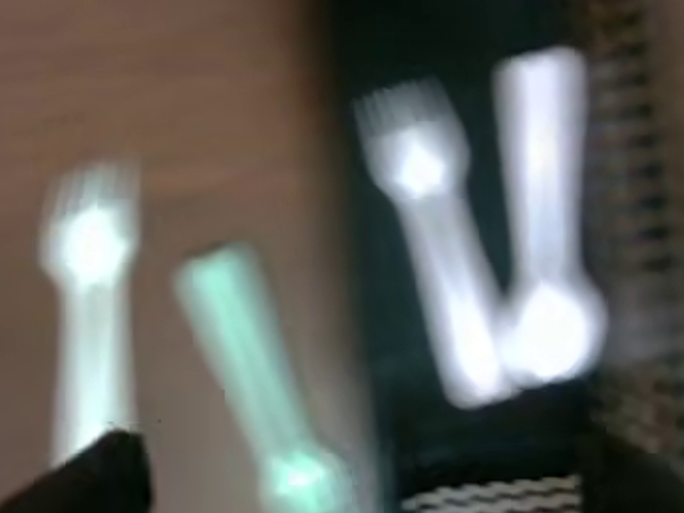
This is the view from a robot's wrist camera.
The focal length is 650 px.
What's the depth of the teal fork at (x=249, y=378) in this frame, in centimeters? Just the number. 31.8
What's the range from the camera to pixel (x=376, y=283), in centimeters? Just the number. 31.3
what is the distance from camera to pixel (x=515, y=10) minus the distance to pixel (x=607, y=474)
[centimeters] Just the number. 22.5
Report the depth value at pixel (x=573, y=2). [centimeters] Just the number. 31.0
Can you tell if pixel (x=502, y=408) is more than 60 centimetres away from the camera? no
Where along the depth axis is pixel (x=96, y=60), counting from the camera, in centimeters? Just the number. 31.8
